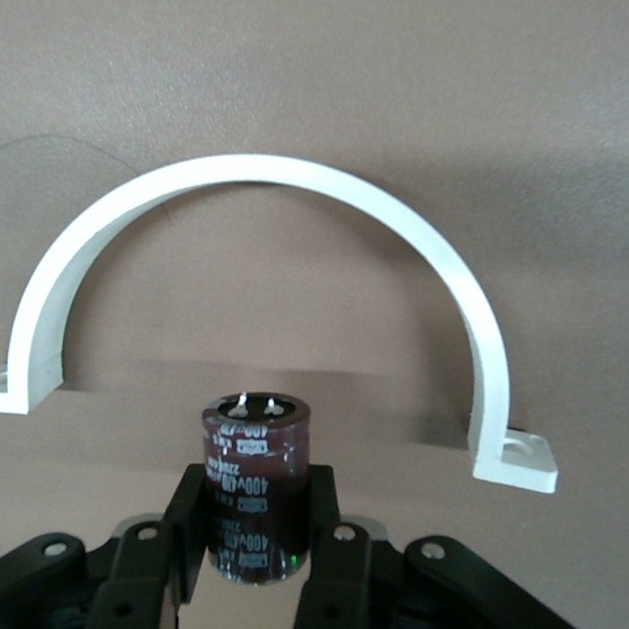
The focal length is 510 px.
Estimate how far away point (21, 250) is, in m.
0.179
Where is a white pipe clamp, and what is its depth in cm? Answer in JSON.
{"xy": [511, 457], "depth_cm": 16.1}
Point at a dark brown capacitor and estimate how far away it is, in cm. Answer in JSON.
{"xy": [254, 431], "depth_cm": 12.8}
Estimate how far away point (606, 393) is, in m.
0.174
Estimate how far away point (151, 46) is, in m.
0.155
